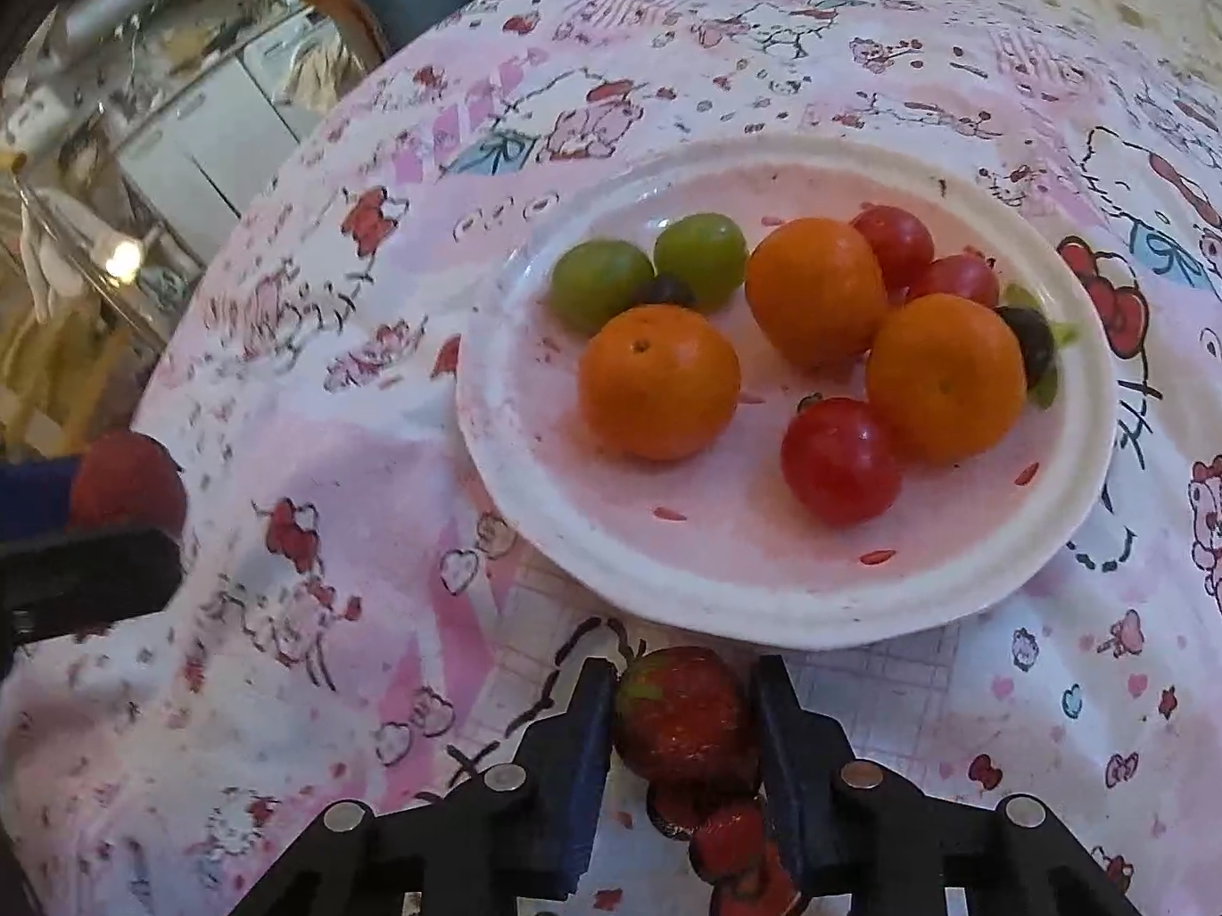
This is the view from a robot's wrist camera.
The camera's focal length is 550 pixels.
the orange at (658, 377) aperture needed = 43 mm
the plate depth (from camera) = 139 mm
